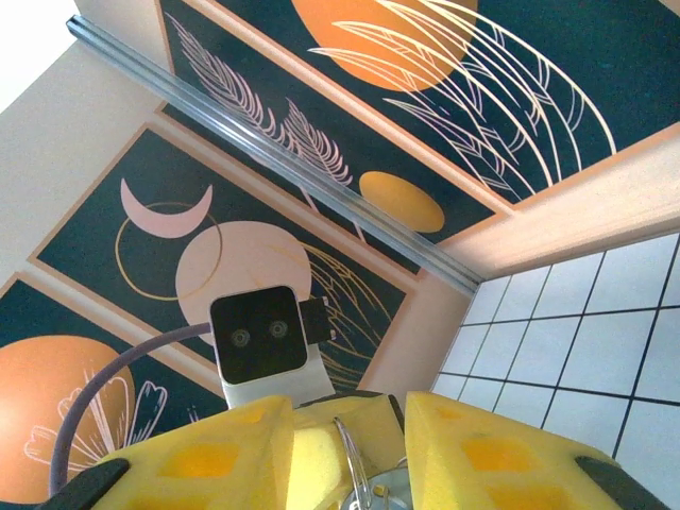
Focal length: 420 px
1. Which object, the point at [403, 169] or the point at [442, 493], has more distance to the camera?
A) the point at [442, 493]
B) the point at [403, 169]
B) the point at [403, 169]
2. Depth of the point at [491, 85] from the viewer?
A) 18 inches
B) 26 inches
A) 18 inches
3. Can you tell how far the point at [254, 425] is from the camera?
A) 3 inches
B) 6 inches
A) 3 inches
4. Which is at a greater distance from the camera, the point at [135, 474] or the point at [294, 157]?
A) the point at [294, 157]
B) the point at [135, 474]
A) the point at [294, 157]
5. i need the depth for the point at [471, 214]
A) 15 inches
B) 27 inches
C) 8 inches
B) 27 inches
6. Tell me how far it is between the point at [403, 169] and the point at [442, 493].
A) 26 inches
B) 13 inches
A) 26 inches
